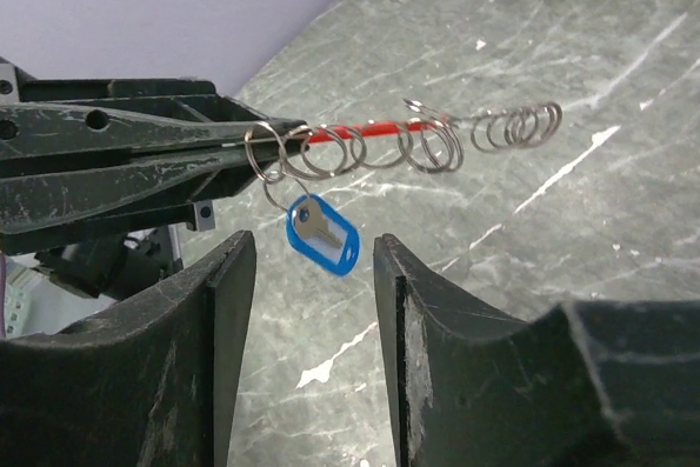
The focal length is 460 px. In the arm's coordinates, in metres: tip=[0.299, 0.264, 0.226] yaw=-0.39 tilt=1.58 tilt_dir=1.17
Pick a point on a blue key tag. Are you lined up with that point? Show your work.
Blue key tag: pixel (319, 233)
Spot straight below the gripper: (525, 395)
Gap right in the picture ~ -0.011 m
Gap up in the picture ~ 0.013 m
Picture right, in the arm's axes = (cos(yaw), sin(yaw)) = (cos(-0.39), sin(-0.39)) = (0.925, -0.380)
Picture up, in the arm's axes = (-sin(yaw), cos(yaw)) = (0.380, 0.925)
Move = gap right * picture right + gap up * picture up = -0.011 * (0.925, -0.380) + 0.013 * (0.380, 0.925) = (-0.005, 0.016) m
Target = tip + move = (0.299, 0.264) + (-0.005, 0.016) = (0.294, 0.280) m
Distance to move = sqrt((-0.005)**2 + 0.016**2) = 0.017 m
Lined up (within 0.02 m)? 0.017 < 0.02, so yes
